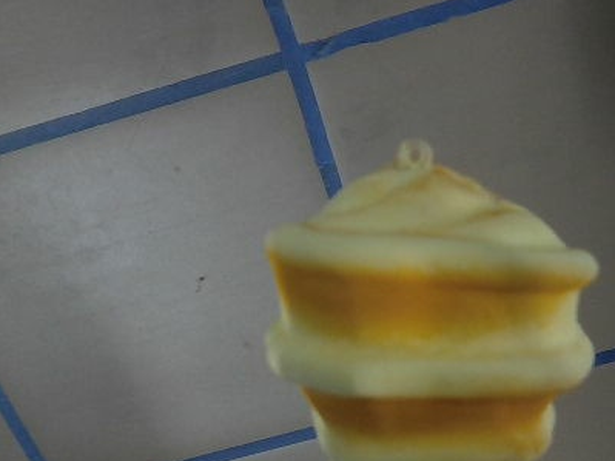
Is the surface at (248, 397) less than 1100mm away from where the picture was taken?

yes

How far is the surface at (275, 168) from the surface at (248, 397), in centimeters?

15.9cm

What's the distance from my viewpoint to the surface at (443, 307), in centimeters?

11.1cm

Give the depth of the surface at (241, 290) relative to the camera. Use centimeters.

44.1cm

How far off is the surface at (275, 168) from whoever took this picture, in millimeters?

408mm

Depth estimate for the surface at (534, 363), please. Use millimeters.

113mm

